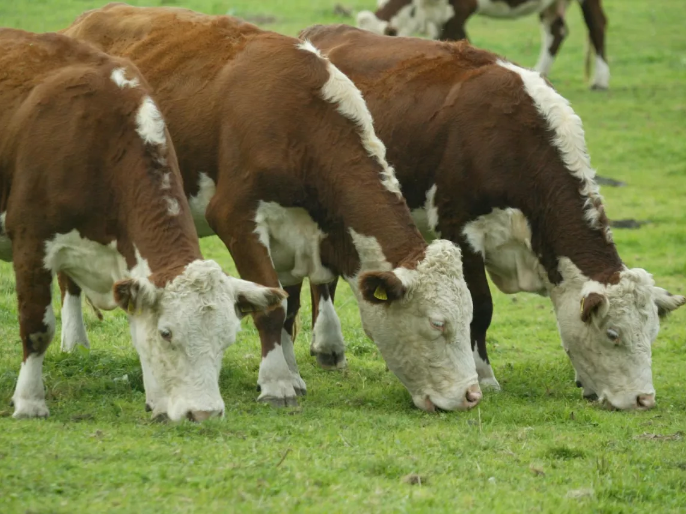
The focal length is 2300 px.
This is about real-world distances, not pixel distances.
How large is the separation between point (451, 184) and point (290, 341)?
6.22ft

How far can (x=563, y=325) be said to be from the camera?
62.0 ft

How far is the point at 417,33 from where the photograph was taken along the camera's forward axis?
4484cm

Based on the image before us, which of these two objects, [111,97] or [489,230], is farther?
[489,230]

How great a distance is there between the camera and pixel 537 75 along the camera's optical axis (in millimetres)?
19960

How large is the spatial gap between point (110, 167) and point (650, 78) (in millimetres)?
36415

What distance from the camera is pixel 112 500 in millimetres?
11569

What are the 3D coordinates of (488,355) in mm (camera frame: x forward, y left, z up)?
(22711, -1435, -970)

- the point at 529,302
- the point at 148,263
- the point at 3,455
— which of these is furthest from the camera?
the point at 529,302

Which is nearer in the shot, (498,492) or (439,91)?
(498,492)

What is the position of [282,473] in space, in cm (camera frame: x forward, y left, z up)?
(1282, 34, -121)

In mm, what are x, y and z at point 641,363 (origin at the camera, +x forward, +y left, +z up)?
(18238, -2363, -846)

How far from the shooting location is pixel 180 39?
19711 mm

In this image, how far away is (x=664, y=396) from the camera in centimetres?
1942

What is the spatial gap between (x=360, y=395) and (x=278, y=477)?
18.0ft

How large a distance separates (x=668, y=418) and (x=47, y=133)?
208 inches

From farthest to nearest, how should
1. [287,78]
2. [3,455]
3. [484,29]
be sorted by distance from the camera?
1. [484,29]
2. [287,78]
3. [3,455]

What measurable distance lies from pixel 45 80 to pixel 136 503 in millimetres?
5505

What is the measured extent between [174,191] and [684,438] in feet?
13.0

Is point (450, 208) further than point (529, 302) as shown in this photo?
No

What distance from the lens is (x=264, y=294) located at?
1541 centimetres

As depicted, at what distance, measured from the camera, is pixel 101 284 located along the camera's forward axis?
642 inches

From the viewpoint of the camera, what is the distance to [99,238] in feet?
51.7
